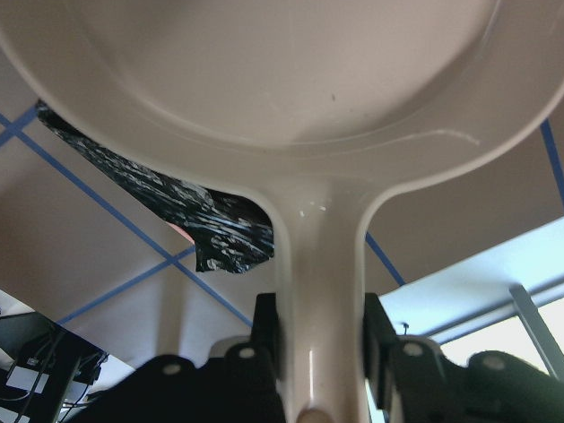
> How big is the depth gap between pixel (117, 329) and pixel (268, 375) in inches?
22.1 in.
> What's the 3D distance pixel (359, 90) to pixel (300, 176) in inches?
2.3 in.
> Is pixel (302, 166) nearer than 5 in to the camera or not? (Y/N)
N.
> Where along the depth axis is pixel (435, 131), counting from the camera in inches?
6.9 in.
